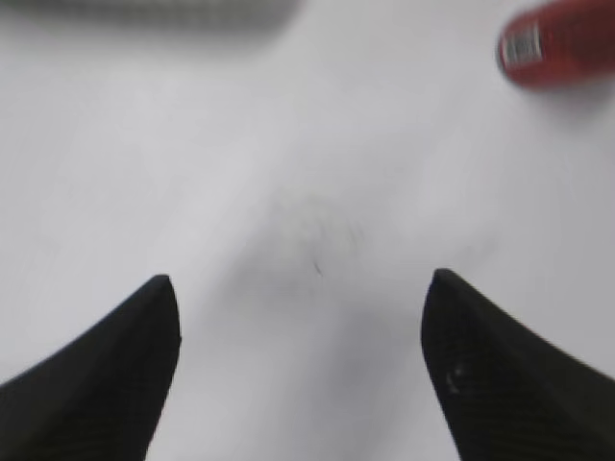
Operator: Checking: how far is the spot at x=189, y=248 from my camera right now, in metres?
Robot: 0.271 metres
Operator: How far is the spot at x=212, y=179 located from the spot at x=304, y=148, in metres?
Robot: 0.055 metres
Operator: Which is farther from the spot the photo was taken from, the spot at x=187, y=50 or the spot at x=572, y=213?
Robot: The spot at x=572, y=213
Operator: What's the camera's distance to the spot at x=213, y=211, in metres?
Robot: 0.269 metres
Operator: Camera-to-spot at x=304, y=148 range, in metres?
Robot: 0.271 metres
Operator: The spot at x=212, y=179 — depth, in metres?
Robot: 0.266 metres
